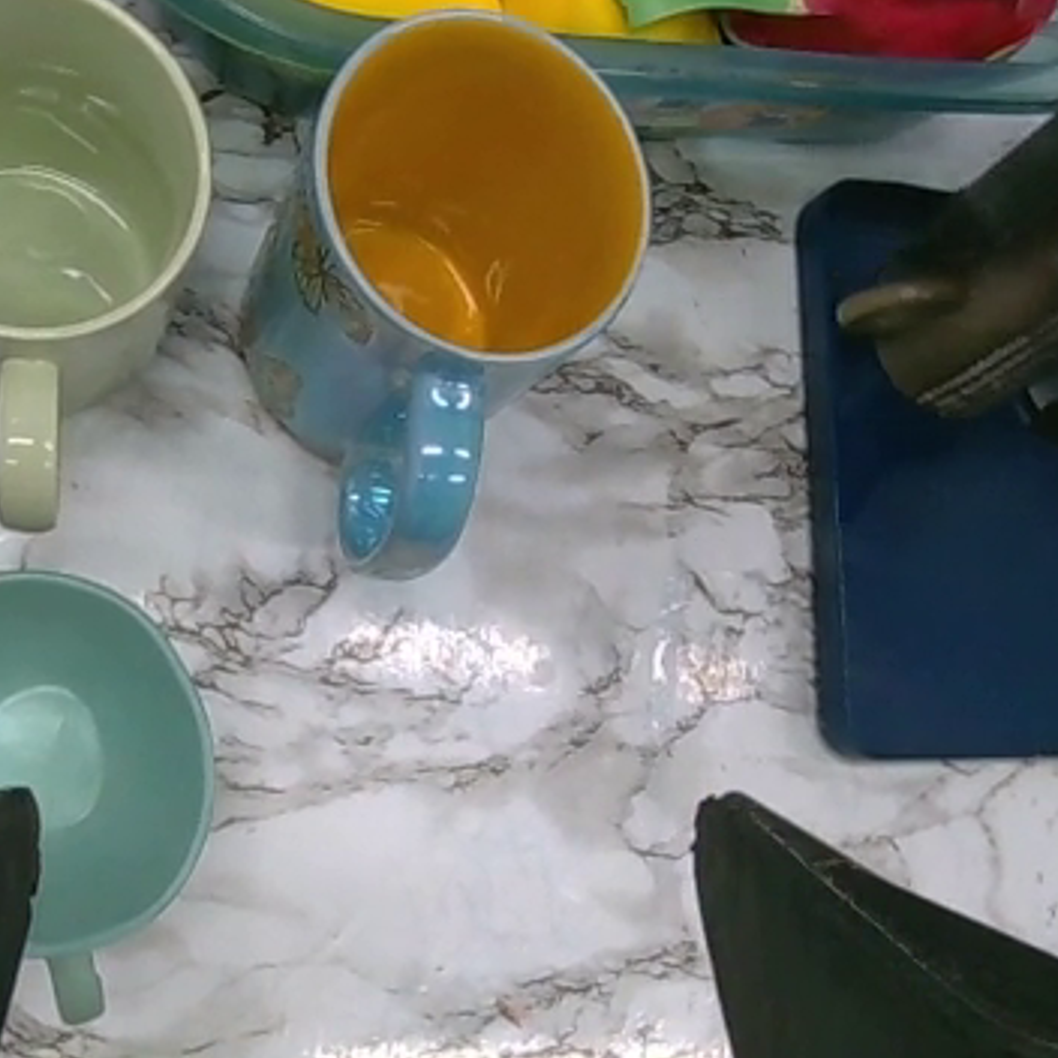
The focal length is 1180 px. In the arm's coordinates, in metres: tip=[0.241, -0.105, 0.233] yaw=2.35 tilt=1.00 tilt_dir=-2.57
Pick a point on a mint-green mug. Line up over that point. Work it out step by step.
Mint-green mug: pixel (28, 680)
Spot straight below the gripper: (201, 802)
Gap right in the image: about -0.044 m
Gap up in the image: about 0.035 m
Image right, in the arm's axes = (cos(yaw), sin(yaw)) = (cos(2.35), sin(2.35)) = (-0.703, 0.711)
Image up, in the arm's axes = (-sin(yaw), cos(yaw)) = (-0.711, -0.703)
Move = gap right * image right + gap up * image up = -0.044 * (-0.703, 0.711) + 0.035 * (-0.711, -0.703) = (0.006, -0.056) m
New position = tip + move = (0.241, -0.105) + (0.006, -0.056) = (0.247, -0.161) m
Distance to move = sqrt(0.006^2 + (-0.056)^2) = 0.056 m
Already lined up (within 0.02 m)? 0.056 >= 0.02, so no
